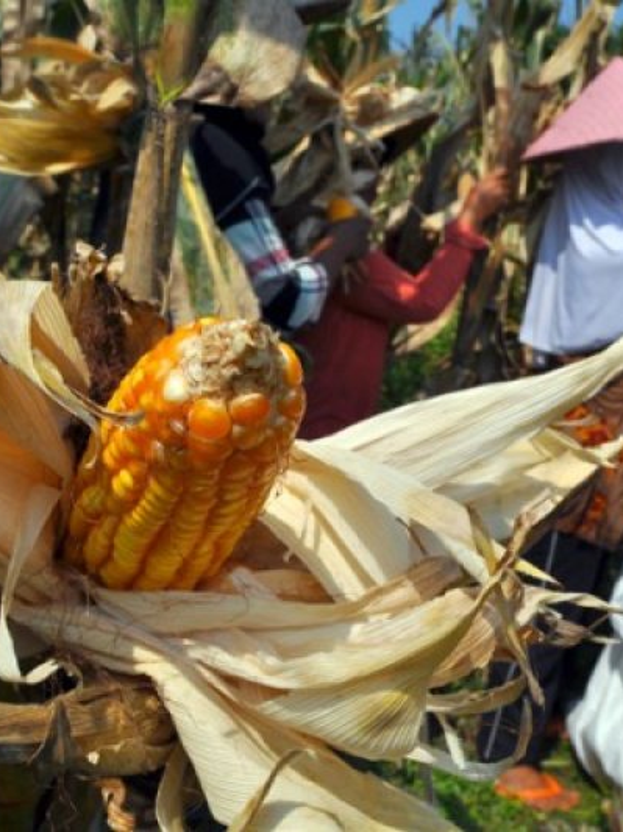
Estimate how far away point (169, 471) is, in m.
0.66
